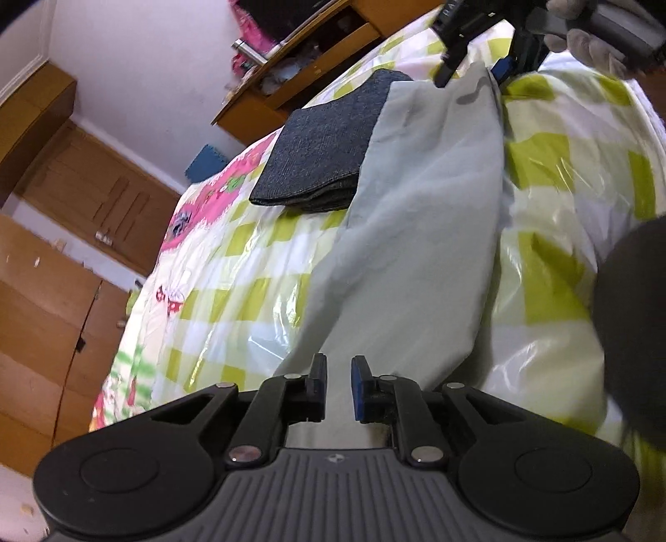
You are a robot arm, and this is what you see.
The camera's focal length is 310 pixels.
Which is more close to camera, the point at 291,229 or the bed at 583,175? The bed at 583,175.
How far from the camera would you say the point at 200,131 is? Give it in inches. 80.9 inches.
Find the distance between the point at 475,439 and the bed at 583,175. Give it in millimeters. 190 millimeters.
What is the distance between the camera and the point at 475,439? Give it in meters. 0.062 meters.
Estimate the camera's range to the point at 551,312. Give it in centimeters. 13.3 centimeters.
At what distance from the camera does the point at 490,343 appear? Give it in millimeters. 151 millimeters.
